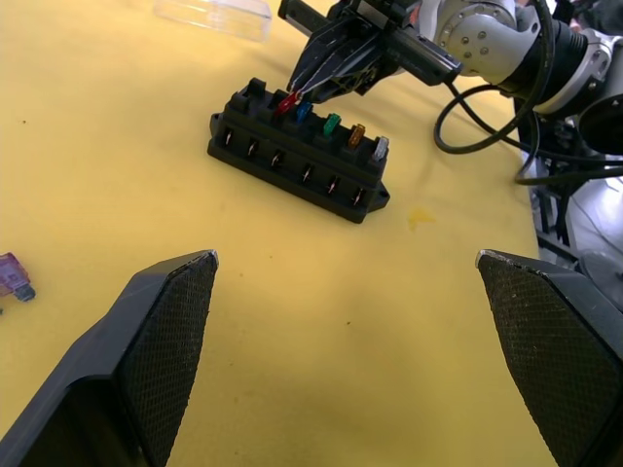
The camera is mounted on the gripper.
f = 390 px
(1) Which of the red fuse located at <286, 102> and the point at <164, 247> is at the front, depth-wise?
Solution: the point at <164, 247>
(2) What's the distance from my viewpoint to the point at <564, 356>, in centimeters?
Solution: 6.8 centimeters
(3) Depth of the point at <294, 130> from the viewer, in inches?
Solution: 8.1 inches
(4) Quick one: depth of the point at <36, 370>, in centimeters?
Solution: 12.4 centimeters
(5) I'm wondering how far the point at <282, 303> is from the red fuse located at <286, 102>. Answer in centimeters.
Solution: 10.8 centimeters
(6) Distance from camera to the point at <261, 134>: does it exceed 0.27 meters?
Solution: no
